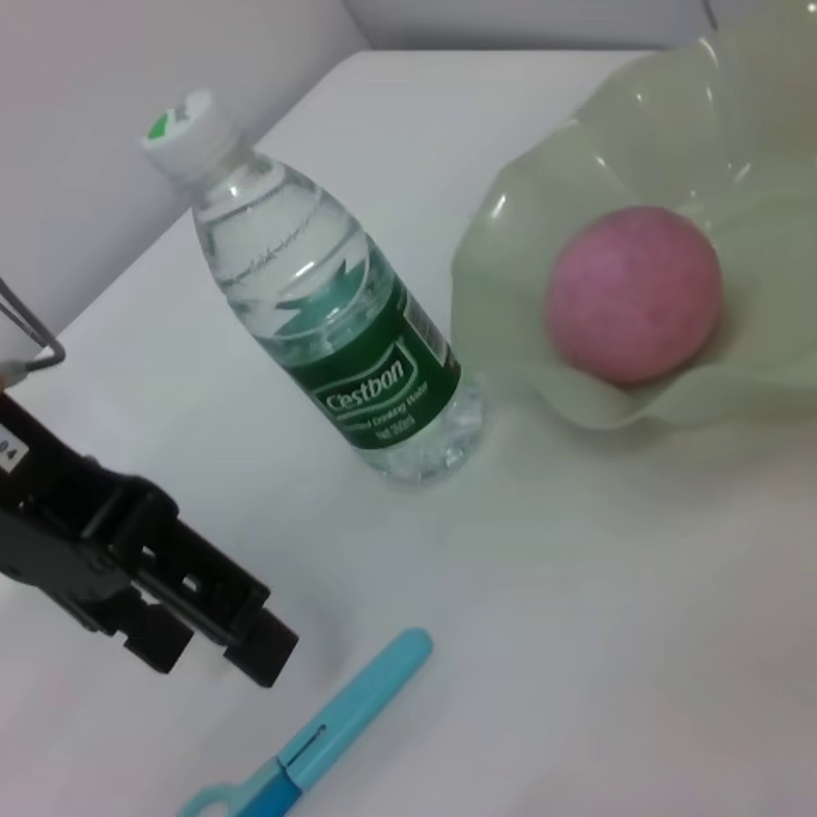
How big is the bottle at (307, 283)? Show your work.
Actual size ≈ 17.8 cm
Opposite edges: (171, 109), (454, 469)
Size in pixels = √((454 − 171)² + (469 − 109)²) = 458 px
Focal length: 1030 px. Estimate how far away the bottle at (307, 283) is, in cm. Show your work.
Distance = focal length × actual size / size in pixels = 1030 × 17.8 / 458 = 40.0 cm
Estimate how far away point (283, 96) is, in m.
0.843
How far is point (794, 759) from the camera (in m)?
0.278
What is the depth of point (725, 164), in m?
0.444
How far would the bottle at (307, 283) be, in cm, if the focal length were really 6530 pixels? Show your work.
Distance = focal length × actual size / size in pixels = 6530 × 17.8 / 458 = 253.8 cm
